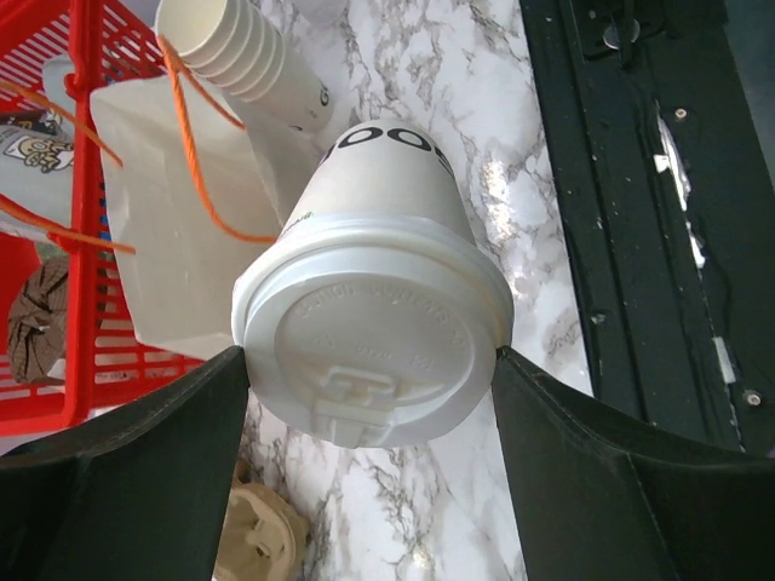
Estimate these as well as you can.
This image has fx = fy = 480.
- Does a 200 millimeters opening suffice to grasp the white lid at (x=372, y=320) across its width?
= yes
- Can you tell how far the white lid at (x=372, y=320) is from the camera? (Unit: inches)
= 5.1
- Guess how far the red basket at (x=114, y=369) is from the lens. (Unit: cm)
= 41.0
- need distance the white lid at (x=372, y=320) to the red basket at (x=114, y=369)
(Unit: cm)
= 37.1
